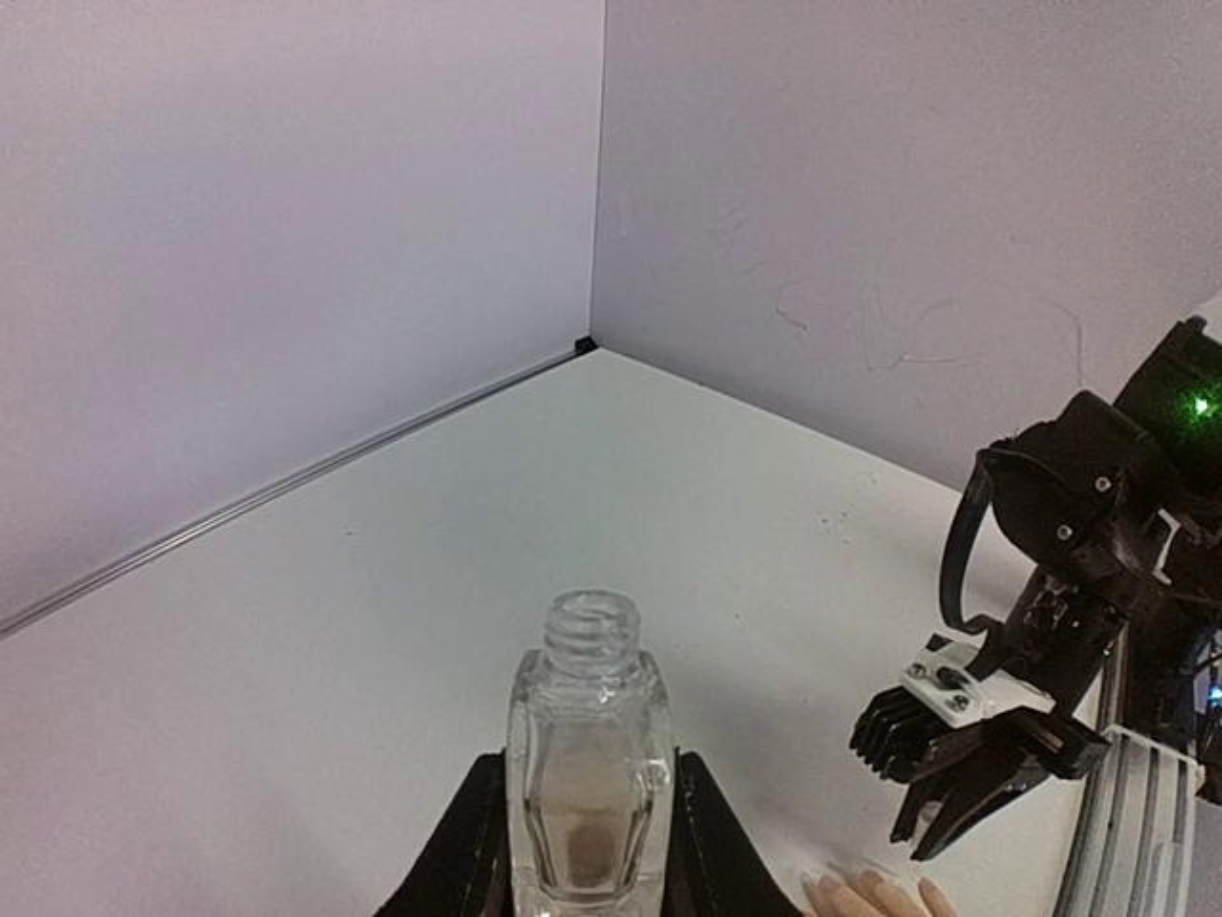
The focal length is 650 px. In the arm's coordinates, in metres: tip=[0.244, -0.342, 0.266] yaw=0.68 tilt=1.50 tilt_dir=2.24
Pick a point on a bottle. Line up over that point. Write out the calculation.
Bottle: at (587, 784)
Going straight down, the gripper lands at: (597, 775)
Offset right in the picture ≈ -0.002 m
Offset up in the picture ≈ -0.011 m
Picture right, in the arm's axes = (cos(yaw), sin(yaw)) = (cos(0.68), sin(0.68)) = (0.778, 0.629)
Picture up, in the arm's axes = (-sin(yaw), cos(yaw)) = (-0.629, 0.778)
Move = offset right * picture right + offset up * picture up = -0.002 * (0.778, 0.629) + (-0.011) * (-0.629, 0.778) = (0.005, -0.010) m
Target = tip + move = (0.244, -0.342) + (0.005, -0.010) = (0.249, -0.352) m
Distance to move = sqrt(0.005^2 + (-0.010)^2) = 0.011 m
Already lined up (within 0.02 m)? 0.011 < 0.02, so yes
